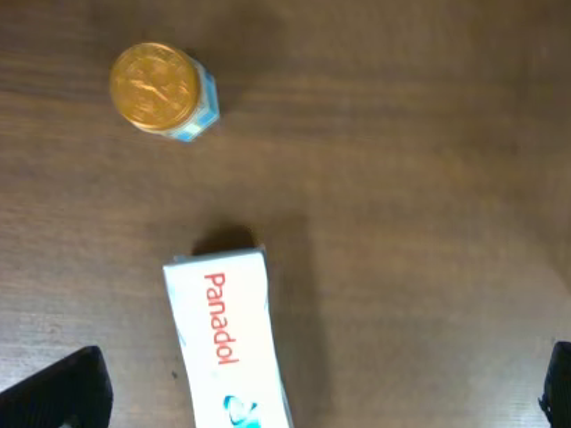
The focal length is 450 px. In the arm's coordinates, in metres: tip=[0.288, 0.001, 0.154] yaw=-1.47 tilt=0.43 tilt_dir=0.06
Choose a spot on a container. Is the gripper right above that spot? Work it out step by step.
Container: at (161, 82)
Where the gripper would land: (324, 260)
Gap right in the image ≈ -0.074 m
Gap up in the image ≈ 0.086 m
Image right, in the arm's axes = (cos(yaw), sin(yaw)) = (cos(-1.47), sin(-1.47)) = (0.101, -0.995)
Image up, in the arm's axes = (-sin(yaw), cos(yaw)) = (0.995, 0.101)
Move = gap right × image right + gap up × image up = -0.074 × (0.101, -0.995) + 0.086 × (0.995, 0.101) = (0.078, 0.082) m
Target = tip + move = (0.288, 0.001) + (0.078, 0.082) = (0.366, 0.083) m
Length of the move = √(0.078² + 0.082²) = 0.113 m
Lined up (within 0.02 m)? 0.113 ≥ 0.02, so no
